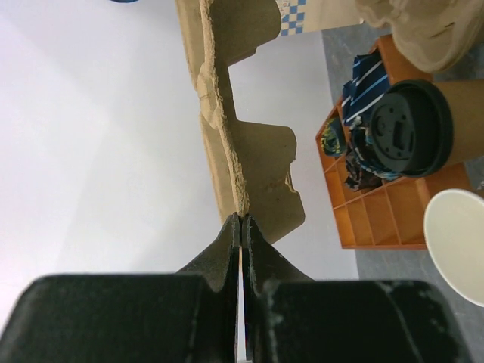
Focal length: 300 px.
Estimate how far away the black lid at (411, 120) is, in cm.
25.6
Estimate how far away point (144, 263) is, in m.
0.700
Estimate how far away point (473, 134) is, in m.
0.229
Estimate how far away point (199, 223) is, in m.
0.700
